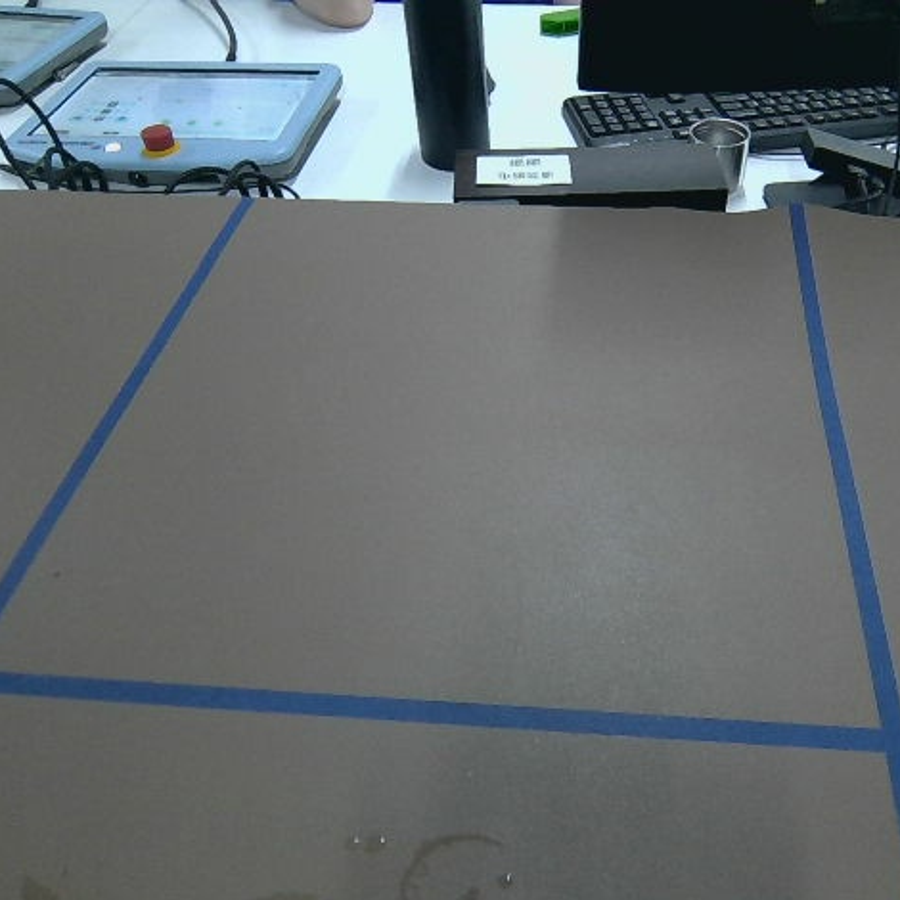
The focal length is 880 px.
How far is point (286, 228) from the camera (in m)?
0.62
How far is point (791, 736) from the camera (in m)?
0.36
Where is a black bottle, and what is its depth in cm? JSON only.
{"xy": [452, 85], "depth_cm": 81.5}
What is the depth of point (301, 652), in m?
0.39
